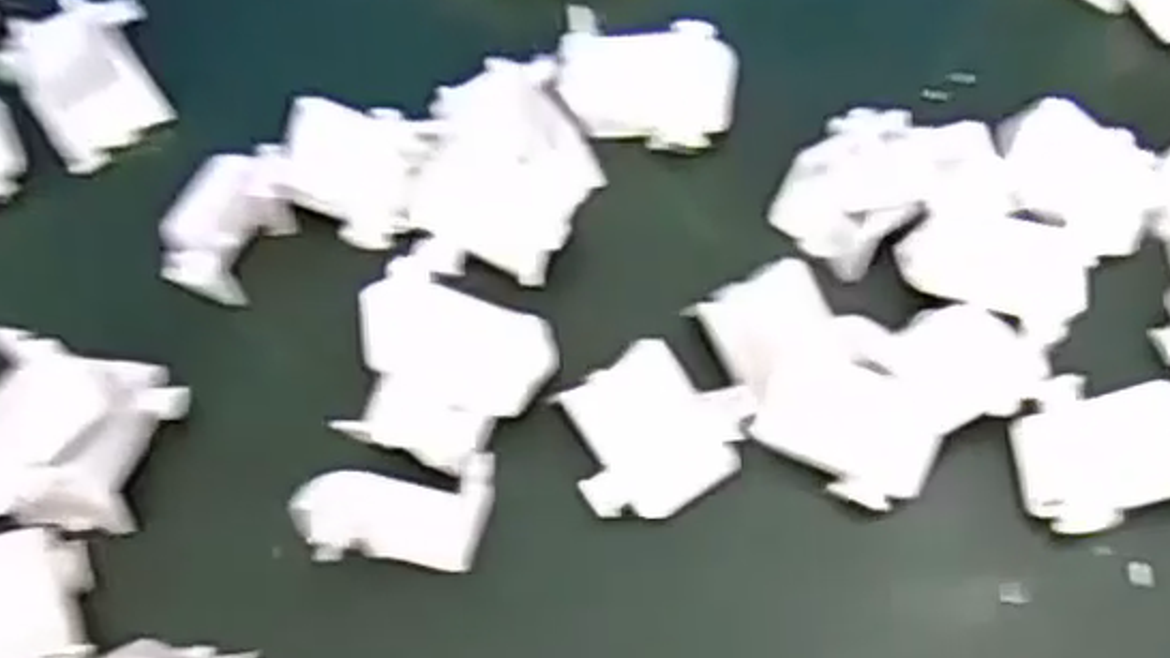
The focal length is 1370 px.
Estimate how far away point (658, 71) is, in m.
0.28
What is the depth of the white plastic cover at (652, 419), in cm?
25.9
